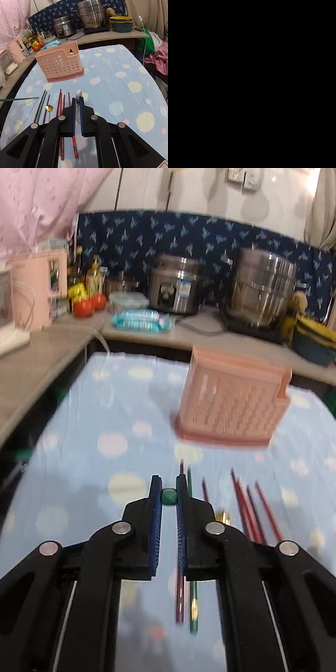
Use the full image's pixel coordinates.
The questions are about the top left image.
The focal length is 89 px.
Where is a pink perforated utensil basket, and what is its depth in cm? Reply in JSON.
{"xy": [60, 63], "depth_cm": 35.8}
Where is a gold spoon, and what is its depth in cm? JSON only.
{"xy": [49, 109], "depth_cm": 29.6}
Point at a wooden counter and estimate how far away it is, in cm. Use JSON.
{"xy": [105, 37], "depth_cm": 65.0}
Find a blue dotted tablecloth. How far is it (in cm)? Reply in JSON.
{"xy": [120, 82], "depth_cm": 30.7}
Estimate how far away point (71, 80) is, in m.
0.393
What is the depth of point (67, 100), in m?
0.314
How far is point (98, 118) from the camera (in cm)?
6.9
